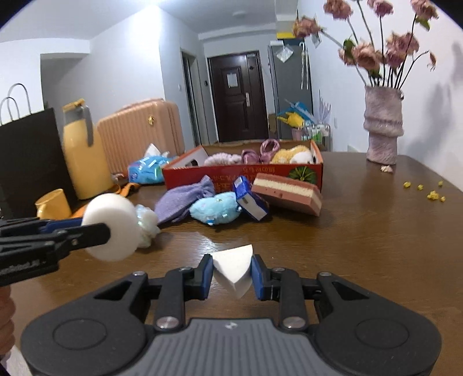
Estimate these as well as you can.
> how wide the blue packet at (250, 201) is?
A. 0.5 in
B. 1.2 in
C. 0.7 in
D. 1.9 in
B.
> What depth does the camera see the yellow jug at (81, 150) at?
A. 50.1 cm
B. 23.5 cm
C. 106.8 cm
A.
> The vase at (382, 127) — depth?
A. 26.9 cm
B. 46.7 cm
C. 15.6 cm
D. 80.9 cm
B.
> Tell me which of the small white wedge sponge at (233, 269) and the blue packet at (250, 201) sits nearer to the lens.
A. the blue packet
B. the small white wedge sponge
B.
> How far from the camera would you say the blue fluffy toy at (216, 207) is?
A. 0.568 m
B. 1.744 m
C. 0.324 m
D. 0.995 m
C.
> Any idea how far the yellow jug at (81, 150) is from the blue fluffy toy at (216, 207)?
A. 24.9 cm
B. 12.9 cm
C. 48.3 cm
C.
